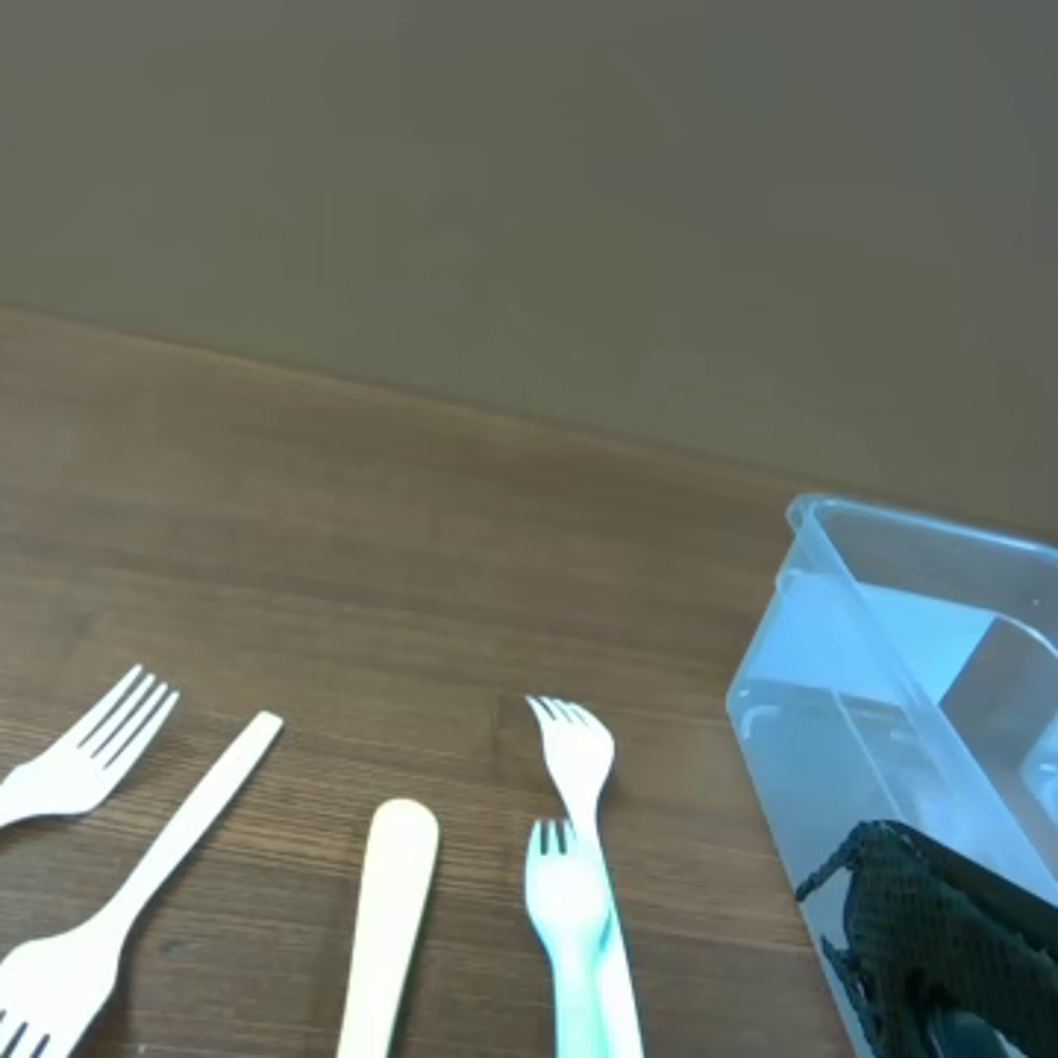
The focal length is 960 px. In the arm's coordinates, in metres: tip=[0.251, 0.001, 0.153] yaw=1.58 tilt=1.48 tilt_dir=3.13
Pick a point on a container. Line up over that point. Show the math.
Container: at (974, 703)
Where the gripper would land: below the picture
Error right in the picture ≈ 0.292 m
Error up in the picture ≈ 0.249 m
Picture right, in the arm's axes = (cos(yaw), sin(yaw)) = (cos(1.58), sin(1.58)) = (-0.009, 1.000)
Picture up, in the arm's axes = (-sin(yaw), cos(yaw)) = (-1.000, -0.009)
Move = error right × picture right + error up × picture up = 0.292 × (-0.009, 1.000) + 0.249 × (-1.000, -0.009) = (-0.252, 0.290) m
Target = tip + move = (0.251, 0.001) + (-0.252, 0.290) = (-0.001, 0.291) m
Distance to move = √((-0.252)² + 0.290²) = 0.384 m
Lined up to begin with (within 0.02 m)? 0.384 ≥ 0.02, so no
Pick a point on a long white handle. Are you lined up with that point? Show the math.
Long white handle: at (216, 789)
Where the gripper would land: below the picture
Error right in the picture ≈ -0.022 m
Error up in the picture ≈ 0.158 m
Picture right, in the arm's axes = (cos(yaw), sin(yaw)) = (cos(1.58), sin(1.58)) = (-0.009, 1.000)
Picture up, in the arm's axes = (-sin(yaw), cos(yaw)) = (-1.000, -0.009)
Move = error right × picture right + error up × picture up = -0.022 × (-0.009, 1.000) + 0.158 × (-1.000, -0.009) = (-0.158, -0.023) m
Target = tip + move = (0.251, 0.001) + (-0.158, -0.023) = (0.093, -0.022) m
Distance to move = √((-0.158)² + (-0.023)²) = 0.160 m
Lined up (within 0.02 m)? 0.160 ≥ 0.02, so no
